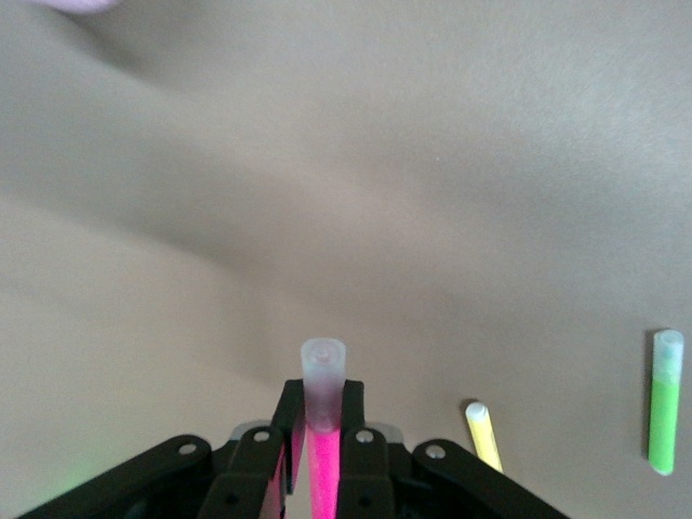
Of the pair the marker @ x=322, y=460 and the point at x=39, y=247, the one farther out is the point at x=39, y=247.
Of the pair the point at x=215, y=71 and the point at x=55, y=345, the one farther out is the point at x=55, y=345.
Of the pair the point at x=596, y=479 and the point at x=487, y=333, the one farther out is the point at x=596, y=479.
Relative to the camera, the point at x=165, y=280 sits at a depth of 11 inches.
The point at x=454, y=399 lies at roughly 12 inches from the camera.
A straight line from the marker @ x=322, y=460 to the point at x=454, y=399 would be 7 inches long.
